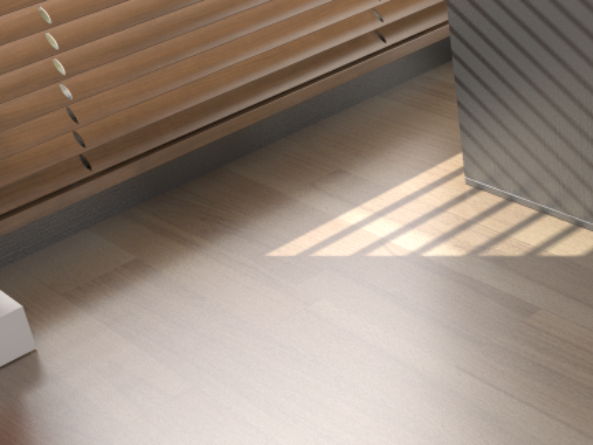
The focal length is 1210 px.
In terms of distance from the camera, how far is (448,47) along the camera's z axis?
2085 mm

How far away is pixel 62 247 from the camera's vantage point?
1712 mm

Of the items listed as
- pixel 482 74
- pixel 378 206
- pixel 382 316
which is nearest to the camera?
pixel 382 316

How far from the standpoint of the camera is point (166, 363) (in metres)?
1.41

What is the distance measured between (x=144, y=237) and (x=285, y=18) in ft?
1.28

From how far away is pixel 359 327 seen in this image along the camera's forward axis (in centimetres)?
141

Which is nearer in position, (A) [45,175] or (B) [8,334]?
(B) [8,334]

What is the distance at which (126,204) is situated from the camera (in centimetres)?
178

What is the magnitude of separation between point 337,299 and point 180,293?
0.21m

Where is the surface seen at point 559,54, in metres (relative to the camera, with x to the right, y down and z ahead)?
(0.31, -0.20, 1.44)

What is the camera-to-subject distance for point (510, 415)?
1220 millimetres

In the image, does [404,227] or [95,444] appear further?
[404,227]

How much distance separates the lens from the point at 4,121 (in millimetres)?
1591

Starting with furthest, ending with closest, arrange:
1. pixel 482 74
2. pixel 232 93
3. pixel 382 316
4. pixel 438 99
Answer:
pixel 438 99 > pixel 232 93 > pixel 482 74 > pixel 382 316

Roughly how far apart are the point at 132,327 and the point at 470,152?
1.68 ft

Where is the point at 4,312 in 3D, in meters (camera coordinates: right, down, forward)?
(-0.34, 0.11, 1.45)

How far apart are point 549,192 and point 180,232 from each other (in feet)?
1.67

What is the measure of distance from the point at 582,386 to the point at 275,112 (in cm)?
76

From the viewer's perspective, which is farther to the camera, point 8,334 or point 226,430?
point 8,334

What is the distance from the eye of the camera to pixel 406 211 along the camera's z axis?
64.6 inches

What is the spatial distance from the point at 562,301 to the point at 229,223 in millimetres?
511

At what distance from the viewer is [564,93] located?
1.45 metres

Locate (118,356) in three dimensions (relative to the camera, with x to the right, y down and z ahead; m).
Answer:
(-0.21, 0.16, 1.44)
